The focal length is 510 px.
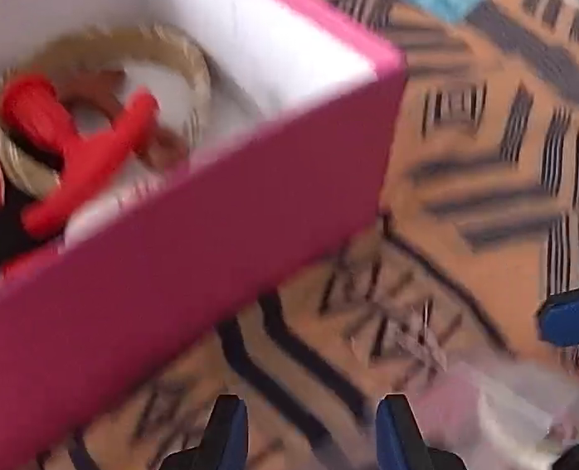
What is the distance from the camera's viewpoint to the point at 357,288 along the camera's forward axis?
0.782ft

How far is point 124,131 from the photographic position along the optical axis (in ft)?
0.74

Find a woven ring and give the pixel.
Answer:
(178, 62)

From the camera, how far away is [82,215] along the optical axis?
222 mm

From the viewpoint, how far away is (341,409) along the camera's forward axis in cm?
20.6

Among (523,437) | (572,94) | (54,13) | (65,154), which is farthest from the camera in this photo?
(572,94)

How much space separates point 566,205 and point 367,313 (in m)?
0.14

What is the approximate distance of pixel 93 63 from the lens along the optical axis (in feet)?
1.08

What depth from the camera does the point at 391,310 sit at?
0.23 m

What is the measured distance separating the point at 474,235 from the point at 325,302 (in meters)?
0.09

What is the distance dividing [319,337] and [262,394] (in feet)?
0.12

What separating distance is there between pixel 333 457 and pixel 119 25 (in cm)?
31.3

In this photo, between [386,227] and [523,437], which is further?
[386,227]

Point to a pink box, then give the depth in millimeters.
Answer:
(112, 278), 146 millimeters

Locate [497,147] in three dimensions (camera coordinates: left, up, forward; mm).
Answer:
(-126, 56, 291)

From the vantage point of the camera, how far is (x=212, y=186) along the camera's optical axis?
0.15 meters

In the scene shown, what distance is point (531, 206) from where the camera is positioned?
267 mm

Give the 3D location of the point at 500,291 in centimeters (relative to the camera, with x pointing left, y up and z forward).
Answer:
(-10.5, -2.7, 23.7)
